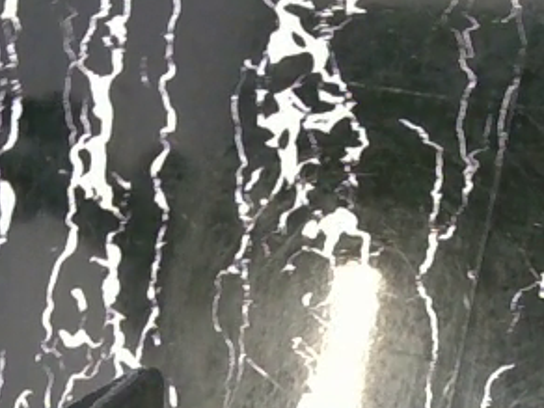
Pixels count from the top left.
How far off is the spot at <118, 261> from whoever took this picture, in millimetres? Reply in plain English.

The z-distance from the camera to the spot at <118, 261> is 367 mm.

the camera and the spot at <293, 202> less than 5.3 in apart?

no

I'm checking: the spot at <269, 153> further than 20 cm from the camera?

yes

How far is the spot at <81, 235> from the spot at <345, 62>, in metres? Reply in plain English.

The distance of the spot at <81, 235> from the spot at <345, 62> is about 0.157 m.

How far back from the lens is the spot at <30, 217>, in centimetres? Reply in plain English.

The camera sees the spot at <30, 217> at a depth of 39.0 cm.

